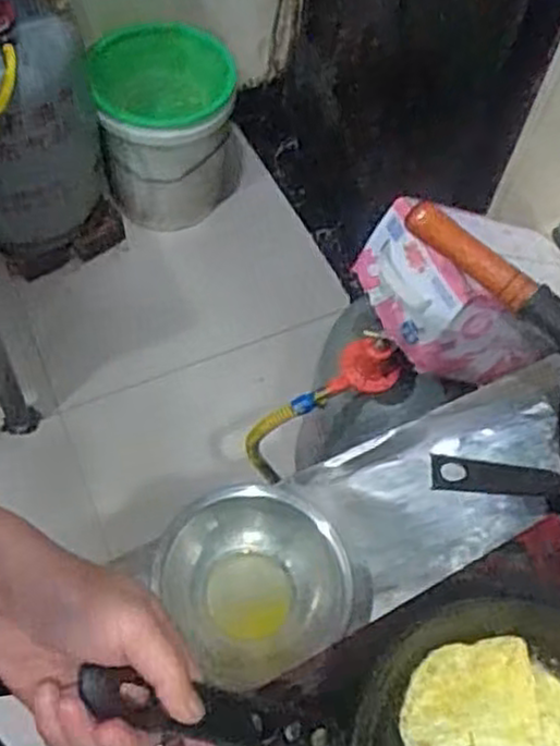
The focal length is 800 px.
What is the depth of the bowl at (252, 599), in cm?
65.8
